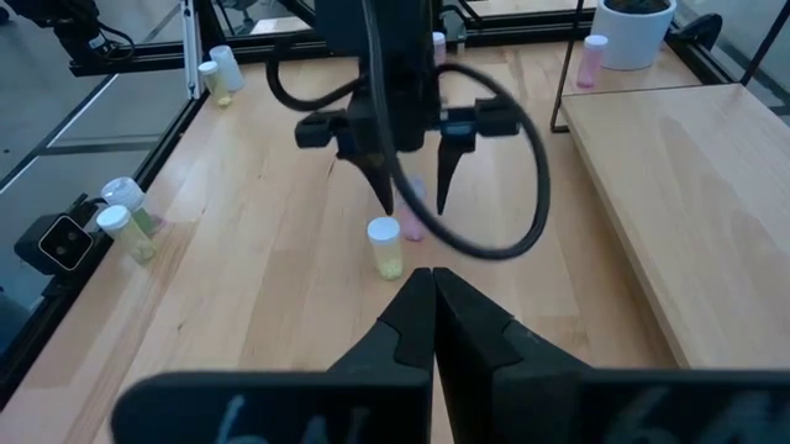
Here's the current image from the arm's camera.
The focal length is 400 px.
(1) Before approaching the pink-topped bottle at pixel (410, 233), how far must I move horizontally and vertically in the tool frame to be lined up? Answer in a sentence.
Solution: The sideways and vertical offset from the gripper's axis to the pink-topped bottle at pixel (410, 233) is 0.7 centimeters right and 10.1 centimeters down.
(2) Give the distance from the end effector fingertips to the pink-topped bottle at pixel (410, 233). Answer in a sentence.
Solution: From the end effector fingertips to the pink-topped bottle at pixel (410, 233) it is 29.2 centimeters.
